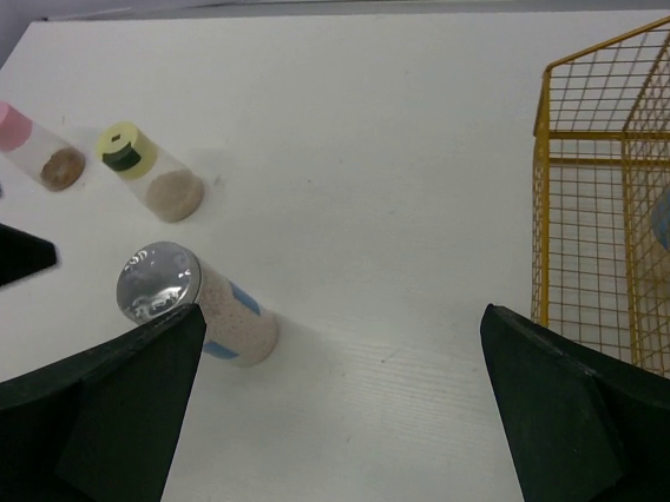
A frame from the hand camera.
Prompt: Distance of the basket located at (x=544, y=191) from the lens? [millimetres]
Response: 291 mm.

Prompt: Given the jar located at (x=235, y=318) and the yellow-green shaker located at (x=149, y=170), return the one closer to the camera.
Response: The jar.

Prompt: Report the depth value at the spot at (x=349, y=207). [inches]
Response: 18.1 in.

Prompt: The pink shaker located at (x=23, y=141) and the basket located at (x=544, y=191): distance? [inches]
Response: 21.2 in.

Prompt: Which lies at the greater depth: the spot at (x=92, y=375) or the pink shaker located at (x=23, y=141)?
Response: The pink shaker located at (x=23, y=141).

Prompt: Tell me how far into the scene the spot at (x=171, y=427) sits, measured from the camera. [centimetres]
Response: 12.4 cm.

